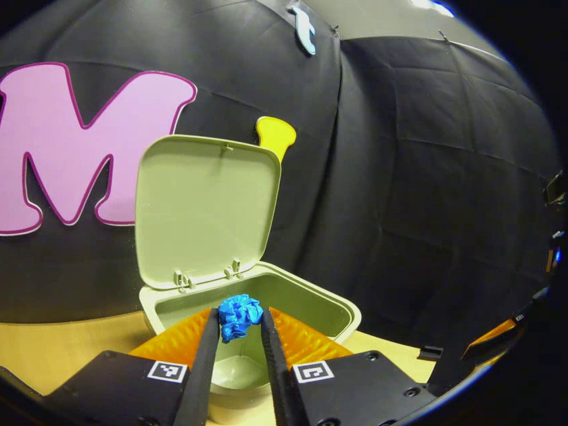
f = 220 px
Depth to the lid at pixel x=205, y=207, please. 234 millimetres
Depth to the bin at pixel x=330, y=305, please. 246 millimetres
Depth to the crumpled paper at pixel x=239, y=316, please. 125 millimetres
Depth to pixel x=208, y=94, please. 333 millimetres
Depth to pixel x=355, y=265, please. 863 millimetres
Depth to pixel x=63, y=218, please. 197 millimetres
